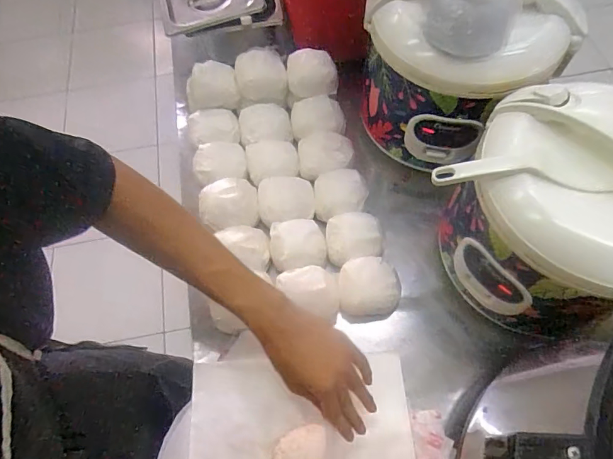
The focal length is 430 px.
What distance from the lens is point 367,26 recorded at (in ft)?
1.883

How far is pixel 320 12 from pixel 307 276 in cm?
51.9

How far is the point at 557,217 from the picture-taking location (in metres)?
0.439

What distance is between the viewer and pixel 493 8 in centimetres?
45.5

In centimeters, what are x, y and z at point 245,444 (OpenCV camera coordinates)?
(-7.4, 26.3, 52.9)

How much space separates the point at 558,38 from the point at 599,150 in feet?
0.591

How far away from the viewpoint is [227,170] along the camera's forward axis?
671 mm

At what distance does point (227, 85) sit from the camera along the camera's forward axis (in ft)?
2.265

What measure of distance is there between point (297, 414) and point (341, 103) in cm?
47.1

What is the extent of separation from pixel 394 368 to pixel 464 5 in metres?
0.432

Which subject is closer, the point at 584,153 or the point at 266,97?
the point at 584,153

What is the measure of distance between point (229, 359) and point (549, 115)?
475 mm

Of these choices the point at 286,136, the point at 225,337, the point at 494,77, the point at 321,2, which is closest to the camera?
the point at 494,77

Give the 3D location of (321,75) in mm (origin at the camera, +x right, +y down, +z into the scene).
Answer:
(25, -248, 699)

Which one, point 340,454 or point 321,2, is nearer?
point 340,454

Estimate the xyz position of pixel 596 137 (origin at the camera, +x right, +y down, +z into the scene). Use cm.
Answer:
(27.8, -8.8, 41.4)

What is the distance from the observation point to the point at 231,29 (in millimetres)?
715

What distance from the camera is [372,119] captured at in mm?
656

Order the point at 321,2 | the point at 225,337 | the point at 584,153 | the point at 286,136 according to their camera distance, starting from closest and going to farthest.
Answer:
the point at 584,153 < the point at 225,337 < the point at 286,136 < the point at 321,2

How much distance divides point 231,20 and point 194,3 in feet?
0.283

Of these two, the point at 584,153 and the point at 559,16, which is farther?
the point at 559,16

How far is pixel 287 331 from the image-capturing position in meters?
0.435

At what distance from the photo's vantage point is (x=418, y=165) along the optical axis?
0.659m
